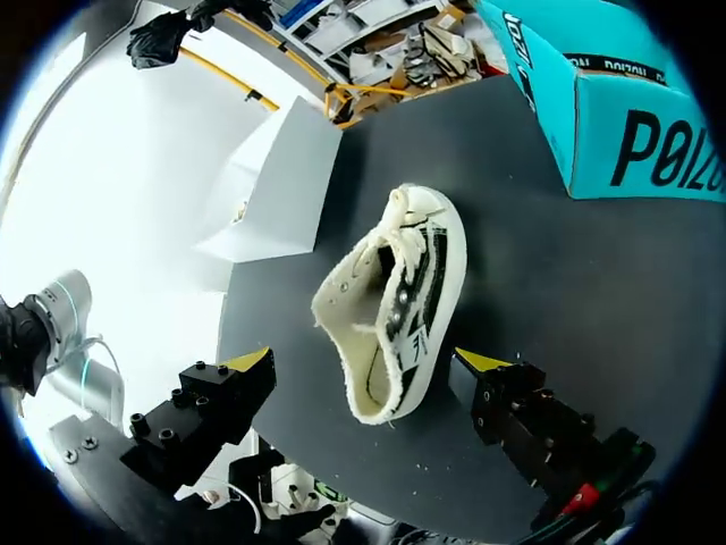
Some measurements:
Prompt: At what distance from the camera does the shoe at (383, 305) appear in centimeters? Just the number.
Response: 17.2

Prompt: Kindly provide the distance between the white box at (266, 201) and the shoe at (383, 305). Answer in centimeters. Just the number.
Response: 26.7

Prompt: need width of the shoe at (383, 305)
Answer in centimeters. Just the number.
Response: 12.7

